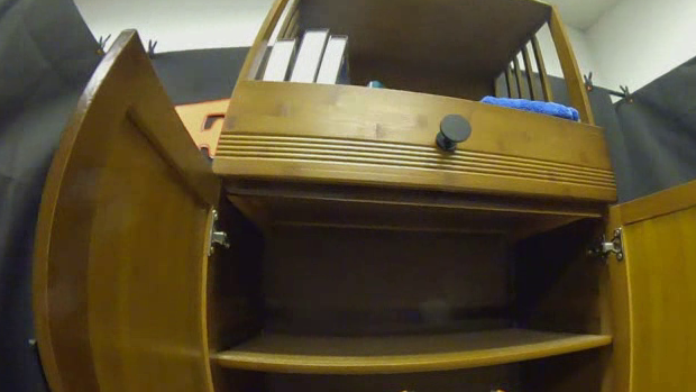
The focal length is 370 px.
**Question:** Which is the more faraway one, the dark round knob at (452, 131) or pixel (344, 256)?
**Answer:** pixel (344, 256)

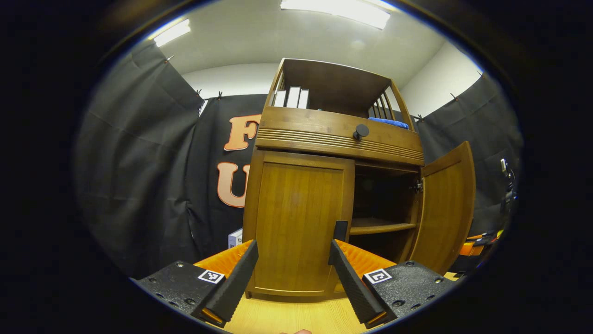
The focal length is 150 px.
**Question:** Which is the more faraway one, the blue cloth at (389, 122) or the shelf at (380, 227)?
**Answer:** blue cloth

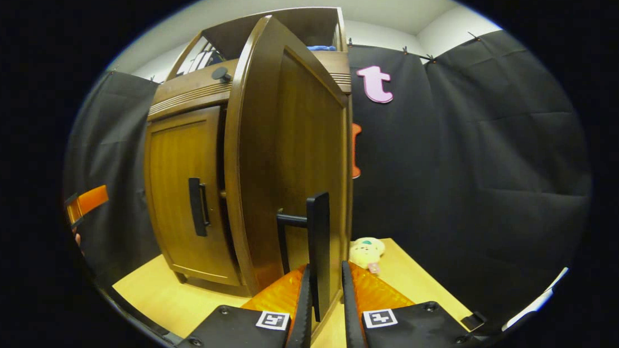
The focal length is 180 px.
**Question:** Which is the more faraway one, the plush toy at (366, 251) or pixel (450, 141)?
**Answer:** pixel (450, 141)

